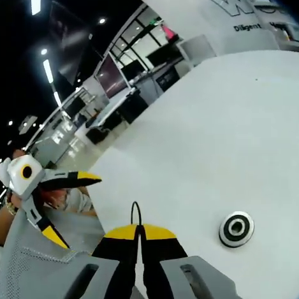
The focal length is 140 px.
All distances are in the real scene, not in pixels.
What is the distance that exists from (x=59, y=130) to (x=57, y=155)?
0.940 metres

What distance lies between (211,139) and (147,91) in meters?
2.026

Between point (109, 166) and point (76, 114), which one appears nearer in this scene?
point (109, 166)

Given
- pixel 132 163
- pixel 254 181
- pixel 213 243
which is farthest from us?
pixel 132 163

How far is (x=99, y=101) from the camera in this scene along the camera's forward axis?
432.2 cm

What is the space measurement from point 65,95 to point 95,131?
2321 millimetres

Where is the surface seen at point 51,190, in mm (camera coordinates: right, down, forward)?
(-198, 80, 211)

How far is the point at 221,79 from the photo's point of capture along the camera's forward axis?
41.9cm

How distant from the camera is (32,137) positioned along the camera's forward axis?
12.416 ft

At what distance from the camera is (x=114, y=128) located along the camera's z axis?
3.559m

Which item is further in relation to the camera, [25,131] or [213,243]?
[25,131]

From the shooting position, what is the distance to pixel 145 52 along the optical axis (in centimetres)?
309.0

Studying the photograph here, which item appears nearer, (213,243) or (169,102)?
(213,243)

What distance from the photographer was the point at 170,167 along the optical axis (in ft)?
0.865

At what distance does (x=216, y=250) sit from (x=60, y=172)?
29.1 centimetres

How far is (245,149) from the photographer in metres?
0.186

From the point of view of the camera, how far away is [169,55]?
2.502 m

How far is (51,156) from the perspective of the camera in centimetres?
410.9

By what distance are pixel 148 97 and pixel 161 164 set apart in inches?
80.18

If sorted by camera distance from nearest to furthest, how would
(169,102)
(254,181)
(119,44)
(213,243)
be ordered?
(213,243) < (254,181) < (169,102) < (119,44)

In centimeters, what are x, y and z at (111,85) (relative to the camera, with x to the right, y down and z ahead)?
(-21.5, -37.9, 70.1)

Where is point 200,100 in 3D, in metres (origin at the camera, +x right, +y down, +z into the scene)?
(0.166, -0.160, 0.395)

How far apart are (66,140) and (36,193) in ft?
16.423
